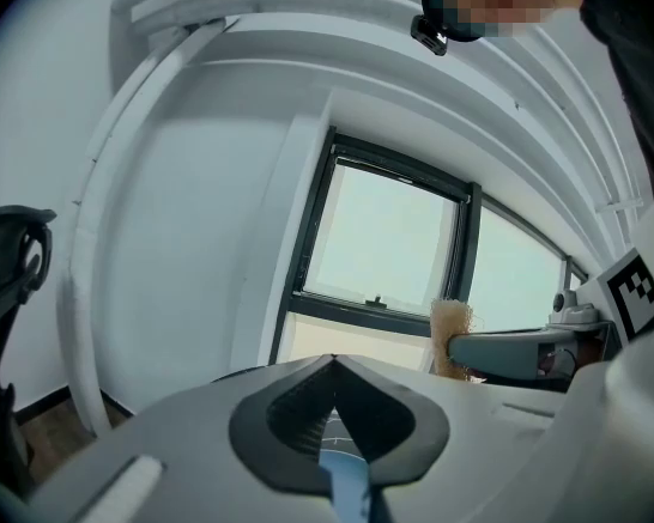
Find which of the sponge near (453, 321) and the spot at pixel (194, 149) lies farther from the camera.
spot at pixel (194, 149)
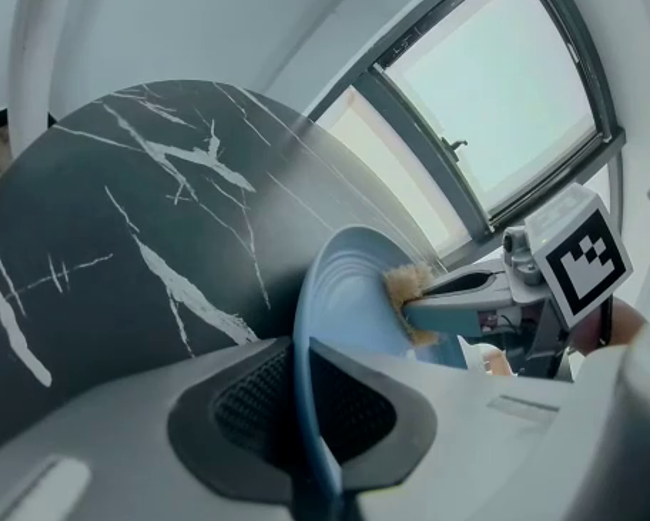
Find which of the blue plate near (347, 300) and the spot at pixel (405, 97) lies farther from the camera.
spot at pixel (405, 97)
